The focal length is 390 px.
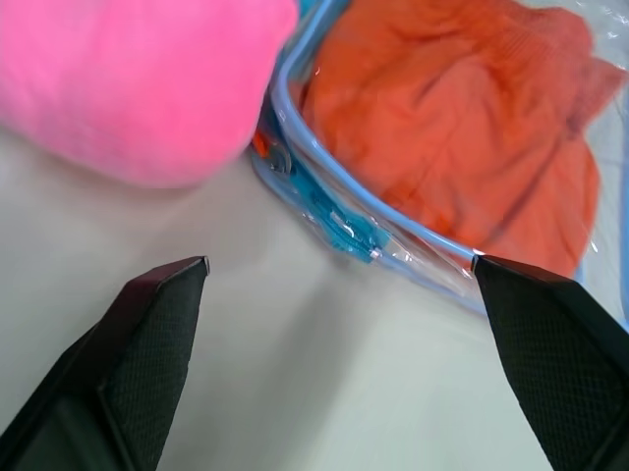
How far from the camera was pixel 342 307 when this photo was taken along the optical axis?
0.162 m

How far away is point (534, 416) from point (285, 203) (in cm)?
11.9

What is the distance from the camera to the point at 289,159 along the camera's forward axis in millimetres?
151

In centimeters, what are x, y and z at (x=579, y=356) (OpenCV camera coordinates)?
(4.4, 2.0, 6.3)

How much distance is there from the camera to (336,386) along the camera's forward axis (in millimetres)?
147

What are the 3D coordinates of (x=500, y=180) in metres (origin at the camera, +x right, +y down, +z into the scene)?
(0.084, -0.024, 0.172)

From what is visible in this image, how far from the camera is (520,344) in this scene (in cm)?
8.0

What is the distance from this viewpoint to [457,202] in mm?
160

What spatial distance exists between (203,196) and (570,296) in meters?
0.129

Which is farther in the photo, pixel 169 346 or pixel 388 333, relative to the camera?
pixel 388 333

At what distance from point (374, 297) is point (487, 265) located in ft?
0.256

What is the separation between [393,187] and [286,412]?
92 mm

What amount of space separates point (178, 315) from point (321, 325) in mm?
84

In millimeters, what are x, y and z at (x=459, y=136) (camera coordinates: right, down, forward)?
(65, -43, 169)

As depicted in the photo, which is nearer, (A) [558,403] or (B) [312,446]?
(A) [558,403]

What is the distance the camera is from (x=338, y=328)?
0.158 metres

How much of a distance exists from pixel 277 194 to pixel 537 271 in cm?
11.0

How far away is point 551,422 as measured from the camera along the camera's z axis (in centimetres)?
7.0

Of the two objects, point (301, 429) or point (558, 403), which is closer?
point (558, 403)

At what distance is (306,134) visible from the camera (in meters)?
0.139

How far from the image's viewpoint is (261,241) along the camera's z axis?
6.33 inches
